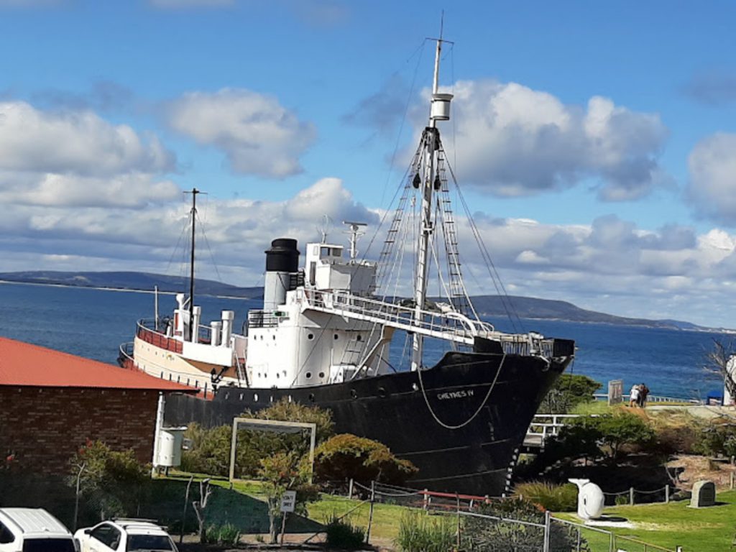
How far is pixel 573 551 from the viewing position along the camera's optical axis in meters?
20.8

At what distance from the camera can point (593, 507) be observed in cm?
2672

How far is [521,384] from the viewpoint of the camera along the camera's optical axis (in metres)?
31.6

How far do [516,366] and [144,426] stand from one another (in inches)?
478

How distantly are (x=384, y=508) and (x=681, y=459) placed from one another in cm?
1583

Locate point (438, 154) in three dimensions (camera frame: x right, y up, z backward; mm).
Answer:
(2382, 4117, -35469)

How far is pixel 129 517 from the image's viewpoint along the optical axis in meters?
22.5

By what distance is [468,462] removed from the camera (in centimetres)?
3212

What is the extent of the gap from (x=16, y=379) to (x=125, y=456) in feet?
9.39

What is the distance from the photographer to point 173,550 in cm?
1789

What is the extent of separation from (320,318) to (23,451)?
15.5 meters

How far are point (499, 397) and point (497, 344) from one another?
65.9 inches

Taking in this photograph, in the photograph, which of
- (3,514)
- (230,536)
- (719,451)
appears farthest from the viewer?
(719,451)

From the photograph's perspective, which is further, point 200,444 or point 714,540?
point 200,444

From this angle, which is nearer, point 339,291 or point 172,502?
point 172,502

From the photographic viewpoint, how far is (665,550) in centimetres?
2044

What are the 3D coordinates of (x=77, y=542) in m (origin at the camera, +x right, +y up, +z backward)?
(-5.15, -4.72, -18.48)

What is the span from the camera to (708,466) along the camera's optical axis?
120 feet

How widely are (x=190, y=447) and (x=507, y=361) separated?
10.1 meters

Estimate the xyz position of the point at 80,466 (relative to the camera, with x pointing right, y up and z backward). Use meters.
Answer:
(-6.07, -4.02, -22.06)

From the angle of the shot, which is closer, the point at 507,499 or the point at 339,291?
the point at 507,499

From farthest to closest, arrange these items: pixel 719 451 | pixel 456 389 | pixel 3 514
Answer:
pixel 719 451 → pixel 456 389 → pixel 3 514

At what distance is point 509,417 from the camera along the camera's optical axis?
31.9 metres
